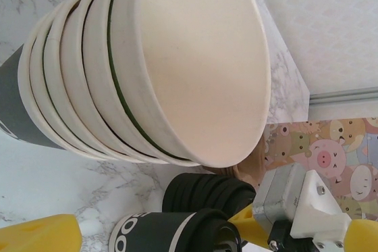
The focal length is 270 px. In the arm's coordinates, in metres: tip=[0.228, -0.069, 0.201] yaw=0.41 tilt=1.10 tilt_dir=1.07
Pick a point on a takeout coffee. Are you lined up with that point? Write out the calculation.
Takeout coffee: pixel (154, 250)
Going straight down, the gripper lands at: (4, 192)
Error right in the image ≈ 0.084 m
Error up in the image ≈ -0.052 m
Image right, in the arm's axes = (cos(yaw), sin(yaw)) = (cos(0.41), sin(0.41)) = (0.917, 0.399)
Image up, in the arm's axes = (-sin(yaw), cos(yaw)) = (-0.399, 0.917)
Move = error right × image right + error up × image up = 0.084 × (0.917, 0.399) + (-0.052) × (-0.399, 0.917) = (0.098, -0.014) m
Target = tip + move = (0.228, -0.069) + (0.098, -0.014) = (0.326, -0.083) m
Length of the move = √(0.098² + (-0.014)²) = 0.099 m
Lined up (within 0.02 m)? 0.099 ≥ 0.02, so no
